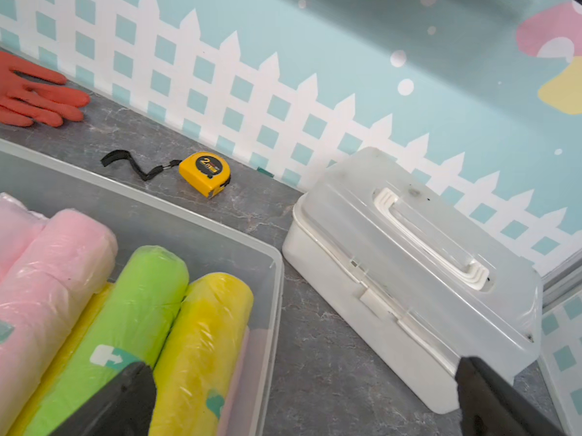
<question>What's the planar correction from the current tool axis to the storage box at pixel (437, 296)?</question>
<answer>12.7 cm right; 12.7 cm down</answer>
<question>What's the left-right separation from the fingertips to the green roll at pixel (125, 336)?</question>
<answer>10.9 cm left</answer>
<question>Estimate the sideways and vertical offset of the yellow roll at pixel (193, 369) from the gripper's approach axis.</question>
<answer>6.9 cm left; 9.0 cm down</answer>
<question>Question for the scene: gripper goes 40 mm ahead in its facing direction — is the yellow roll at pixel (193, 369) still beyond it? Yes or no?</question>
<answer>yes</answer>
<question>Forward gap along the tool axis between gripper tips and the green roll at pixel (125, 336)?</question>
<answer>8.1 cm</answer>
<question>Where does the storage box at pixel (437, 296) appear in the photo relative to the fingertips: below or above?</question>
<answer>above</answer>
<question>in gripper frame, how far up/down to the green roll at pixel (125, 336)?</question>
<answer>7.1 cm down</answer>
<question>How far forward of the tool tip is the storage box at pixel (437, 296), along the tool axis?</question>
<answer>18.0 cm</answer>
